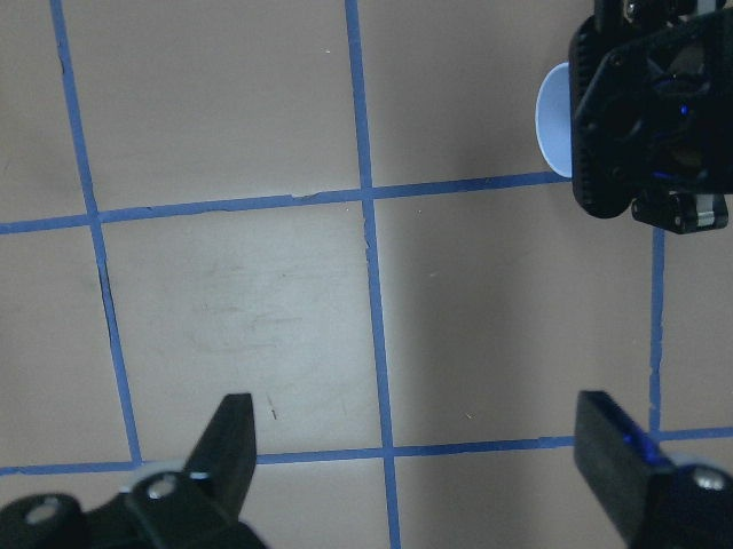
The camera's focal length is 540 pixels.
| point <389, 110> camera range | 44 cm |
| lens-to-point <123, 363> distance | 49 cm |
| point <600, 344> depth | 47 cm |
| viewer distance to point <42, 341> | 49 cm |
| point <552, 370> observed depth | 47 cm |
| point <228, 386> z distance from camera | 49 cm |
| real distance point <228, 386> to point <252, 201> | 17 cm |
